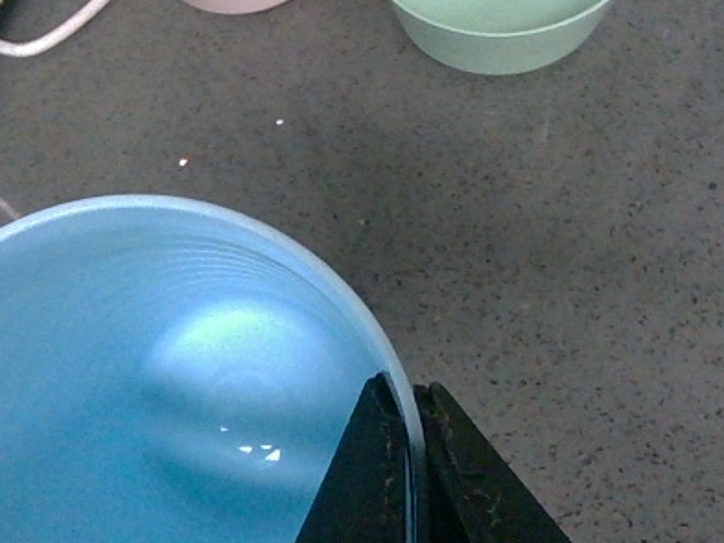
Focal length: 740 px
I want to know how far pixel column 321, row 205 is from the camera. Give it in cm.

Roughly 32.7 cm.

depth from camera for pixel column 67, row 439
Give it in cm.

It's about 14.2 cm away.

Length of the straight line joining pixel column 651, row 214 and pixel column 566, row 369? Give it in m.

Estimated: 0.075 m.

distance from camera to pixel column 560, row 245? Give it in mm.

Pixel column 560, row 245 sits about 308 mm away.

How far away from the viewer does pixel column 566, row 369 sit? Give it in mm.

290 mm from the camera.

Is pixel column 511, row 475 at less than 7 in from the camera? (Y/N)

Y

